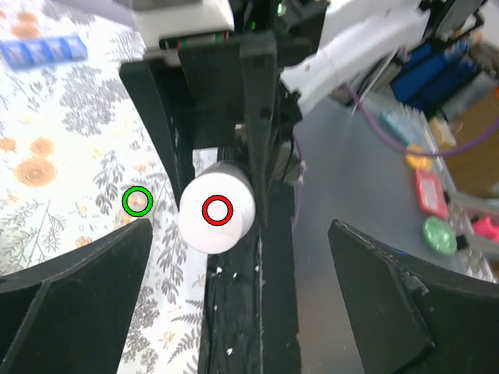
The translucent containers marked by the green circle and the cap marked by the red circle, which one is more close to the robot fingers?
the cap
